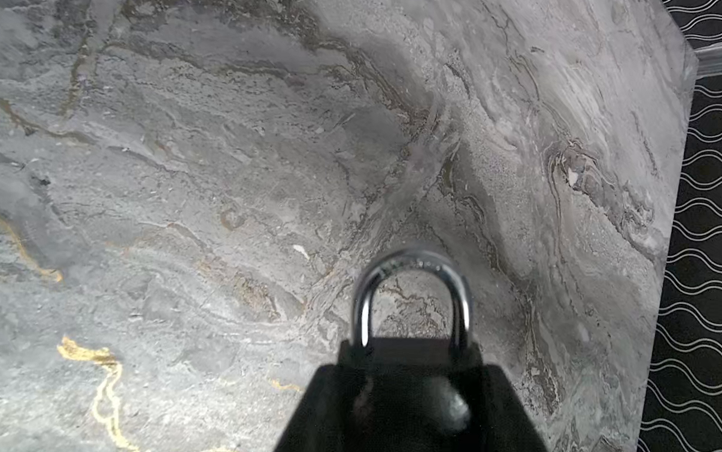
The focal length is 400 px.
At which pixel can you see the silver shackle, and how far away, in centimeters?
[410, 294], 34.1 centimeters

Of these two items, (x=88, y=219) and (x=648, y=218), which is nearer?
(x=88, y=219)

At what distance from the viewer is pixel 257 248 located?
0.899 feet

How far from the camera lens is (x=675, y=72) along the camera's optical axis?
554mm

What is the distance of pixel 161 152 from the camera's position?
0.239 meters

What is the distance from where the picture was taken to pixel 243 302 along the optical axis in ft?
0.904

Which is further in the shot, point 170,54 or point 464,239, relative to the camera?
point 464,239

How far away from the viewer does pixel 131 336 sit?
248 millimetres

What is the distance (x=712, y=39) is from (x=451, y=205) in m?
0.633

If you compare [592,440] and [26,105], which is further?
[592,440]

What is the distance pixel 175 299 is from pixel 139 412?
57mm

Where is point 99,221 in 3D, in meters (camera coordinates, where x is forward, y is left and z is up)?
(0.232, 0.134, 0.005)

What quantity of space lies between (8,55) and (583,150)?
19.43 inches

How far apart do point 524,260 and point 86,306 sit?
14.02 inches

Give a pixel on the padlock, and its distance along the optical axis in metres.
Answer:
[406,418], 0.087 metres

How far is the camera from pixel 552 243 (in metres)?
0.432

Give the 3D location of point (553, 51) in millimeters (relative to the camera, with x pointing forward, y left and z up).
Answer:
(397, -212, 178)

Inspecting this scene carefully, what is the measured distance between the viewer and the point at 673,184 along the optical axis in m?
0.579

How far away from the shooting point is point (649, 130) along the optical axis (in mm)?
524
